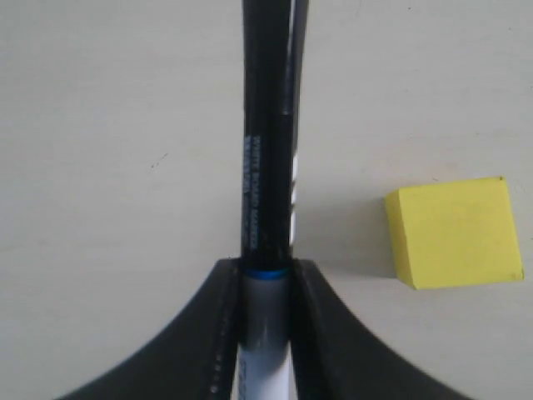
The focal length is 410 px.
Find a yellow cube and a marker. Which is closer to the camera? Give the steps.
Yellow cube: at (455, 232), depth ~ 24.5 cm
Marker: at (268, 167), depth ~ 10.0 cm
Compare the depths: 10.0 < 24.5
Answer: marker
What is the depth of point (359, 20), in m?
0.34
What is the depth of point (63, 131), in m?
0.36
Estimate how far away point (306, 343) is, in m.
0.09
